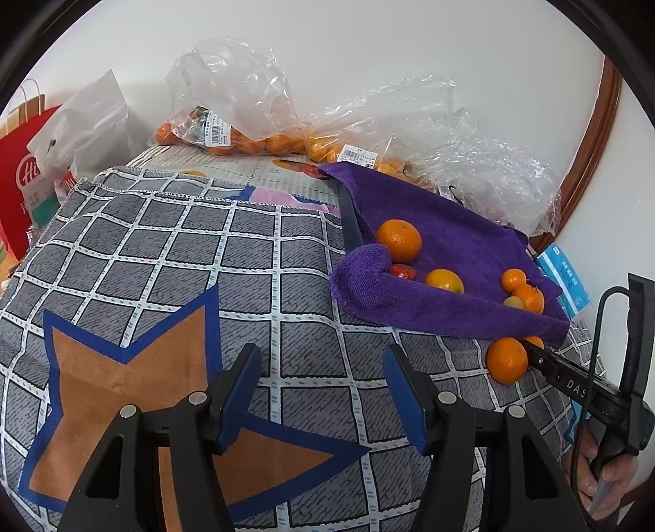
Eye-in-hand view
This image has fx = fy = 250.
How much distance separates the camera from the surface at [412, 246], in cm? Roughly is fine. Tell me briefly. 20 centimetres or so.
Report the depth value at the surface at [159, 142]. In cm, please. Roughly is fine. Tell me briefly. About 27 centimetres from the camera.
Pick the farther one: the surface at [392, 440] or the surface at [336, 491]. Tell me briefly. The surface at [392, 440], by depth.
Pick the nearer of the surface at [258, 392] and the surface at [381, 199]. Answer in a sentence. The nearer one is the surface at [258, 392].
From where this photo was taken, how far away is the surface at [140, 349], in cm? Roughly is fine. Tell me briefly. 10 centimetres, roughly.
What is the true 3D distance from the surface at [140, 349] to the surface at [412, 246], in cm? Roughly is fine. Tell me briefly. 21 centimetres
If you measured straight from the surface at [381, 199] to the surface at [258, 392] with a ruler, what would you get, in cm? Roughly is fine. Tell me briefly. ~26 centimetres
Kindly provide the distance between the surface at [392, 440] and the surface at [336, 491]. In cm, please. Roughly is fine. Tell me briefly. 4 centimetres or so.
